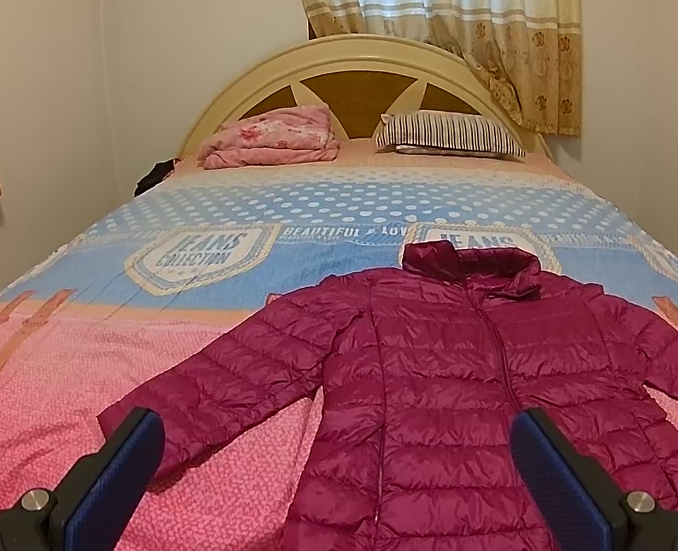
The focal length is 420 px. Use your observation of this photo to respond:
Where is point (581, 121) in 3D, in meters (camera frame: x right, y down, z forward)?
(1.276, -0.820, 1.829)

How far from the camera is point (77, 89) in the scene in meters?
1.765

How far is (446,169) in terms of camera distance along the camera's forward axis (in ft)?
4.832

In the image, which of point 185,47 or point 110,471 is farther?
point 185,47

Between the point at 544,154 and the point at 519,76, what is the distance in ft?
1.391

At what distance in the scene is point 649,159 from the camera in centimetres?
175.7

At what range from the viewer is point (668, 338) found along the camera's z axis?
47.9 cm

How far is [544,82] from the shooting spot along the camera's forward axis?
1726 millimetres

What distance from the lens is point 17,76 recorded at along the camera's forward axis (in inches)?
51.80

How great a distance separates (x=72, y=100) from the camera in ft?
5.716

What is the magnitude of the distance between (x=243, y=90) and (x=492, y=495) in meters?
2.098

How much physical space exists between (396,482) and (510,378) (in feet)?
0.662

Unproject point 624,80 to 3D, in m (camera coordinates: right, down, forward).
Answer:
(1.522, -1.056, 1.663)

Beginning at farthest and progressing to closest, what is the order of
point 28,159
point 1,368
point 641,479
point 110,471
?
point 28,159, point 1,368, point 641,479, point 110,471

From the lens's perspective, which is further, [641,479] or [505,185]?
[505,185]

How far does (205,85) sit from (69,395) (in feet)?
6.441

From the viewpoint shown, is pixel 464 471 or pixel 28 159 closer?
pixel 464 471

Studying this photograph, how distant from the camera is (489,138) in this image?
5.303 feet

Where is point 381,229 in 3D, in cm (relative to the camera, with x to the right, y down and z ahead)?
(9.7, -10.5, 93.8)

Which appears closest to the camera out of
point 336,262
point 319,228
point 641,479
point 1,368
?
point 641,479

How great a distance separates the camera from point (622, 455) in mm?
328

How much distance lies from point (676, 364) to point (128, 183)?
8.572ft

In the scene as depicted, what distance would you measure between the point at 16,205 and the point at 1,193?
0.486 feet
